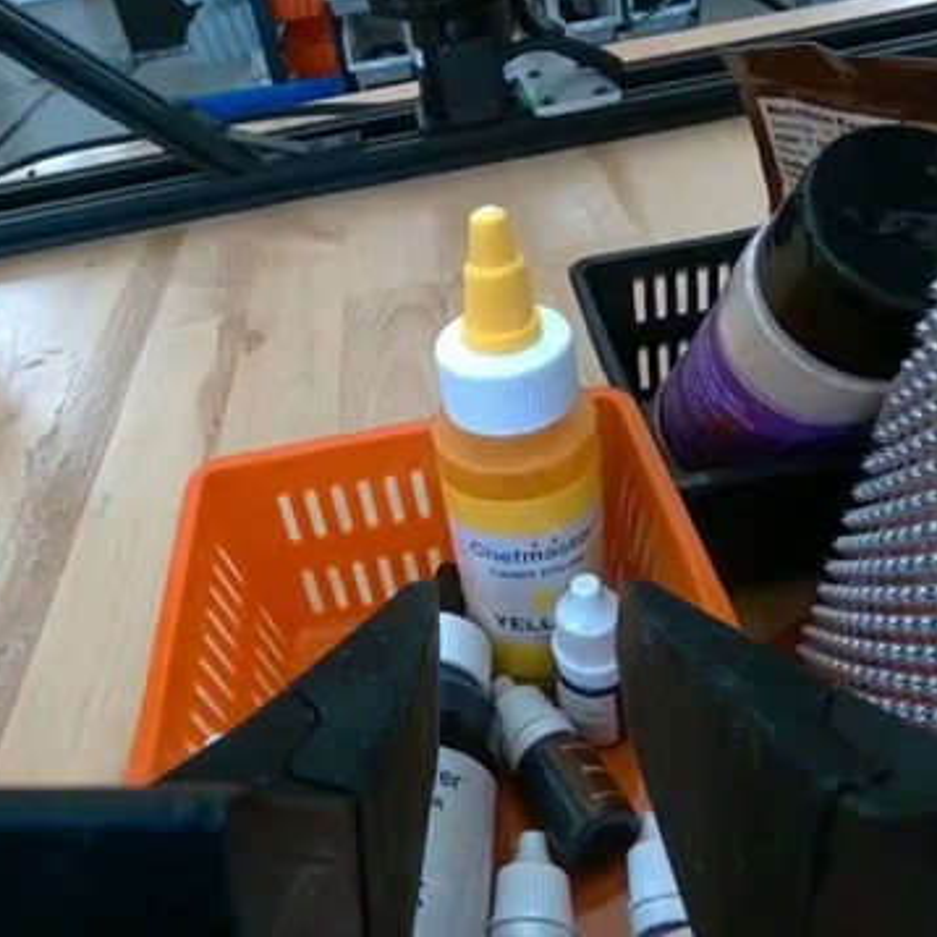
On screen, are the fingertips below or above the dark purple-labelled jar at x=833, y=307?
below
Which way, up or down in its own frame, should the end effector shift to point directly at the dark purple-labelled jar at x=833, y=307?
up
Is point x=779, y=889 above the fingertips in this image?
no
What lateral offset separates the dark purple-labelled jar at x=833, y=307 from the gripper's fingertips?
right by 62 millimeters
